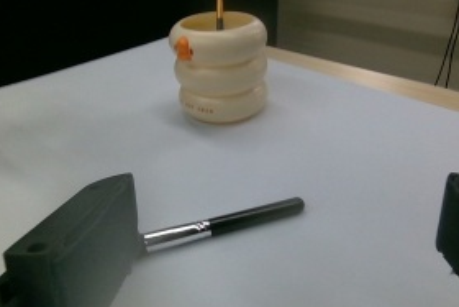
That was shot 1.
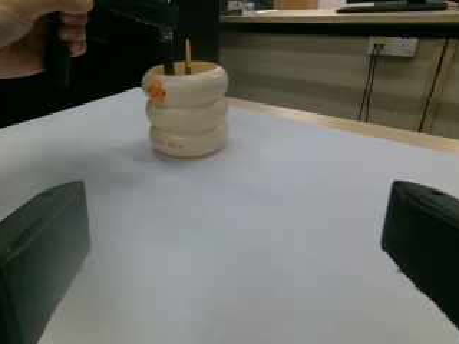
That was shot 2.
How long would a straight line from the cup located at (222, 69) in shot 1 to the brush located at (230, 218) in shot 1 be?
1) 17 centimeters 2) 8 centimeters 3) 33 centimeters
1
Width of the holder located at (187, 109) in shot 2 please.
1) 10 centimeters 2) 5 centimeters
1
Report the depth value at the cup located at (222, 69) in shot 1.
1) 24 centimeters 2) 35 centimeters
2
